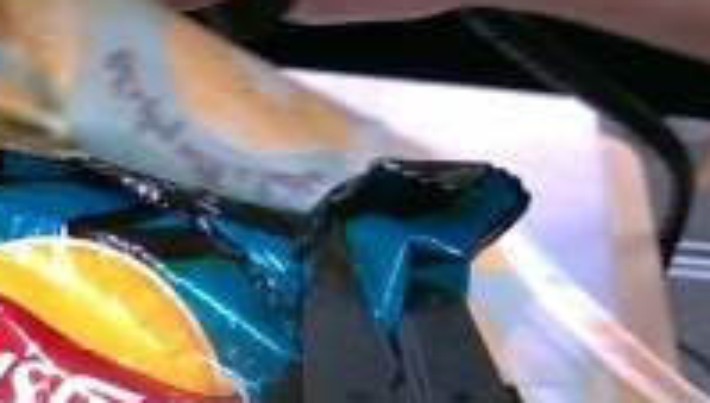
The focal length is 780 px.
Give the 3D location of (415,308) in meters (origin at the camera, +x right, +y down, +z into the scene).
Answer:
(0.008, 0.014, 0.100)

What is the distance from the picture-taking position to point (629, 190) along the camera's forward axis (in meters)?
0.361

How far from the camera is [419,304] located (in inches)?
4.00

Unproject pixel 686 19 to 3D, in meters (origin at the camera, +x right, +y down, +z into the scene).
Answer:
(0.082, -0.045, 0.204)

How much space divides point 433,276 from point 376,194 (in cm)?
1.6

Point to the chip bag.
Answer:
[30,401]

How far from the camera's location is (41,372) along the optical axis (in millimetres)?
132

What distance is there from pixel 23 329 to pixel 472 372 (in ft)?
0.300

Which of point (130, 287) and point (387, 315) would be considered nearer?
point (387, 315)

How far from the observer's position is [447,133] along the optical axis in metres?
0.369

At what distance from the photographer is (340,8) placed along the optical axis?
0.690 ft

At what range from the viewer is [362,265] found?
0.360ft

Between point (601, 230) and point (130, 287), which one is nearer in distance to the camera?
point (130, 287)

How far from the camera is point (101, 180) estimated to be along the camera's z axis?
161 mm

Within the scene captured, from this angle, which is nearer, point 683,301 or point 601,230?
point 601,230

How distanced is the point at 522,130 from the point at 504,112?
0.014m

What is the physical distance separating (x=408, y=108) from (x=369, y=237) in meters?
0.275

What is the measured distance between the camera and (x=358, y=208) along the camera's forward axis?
0.118 m
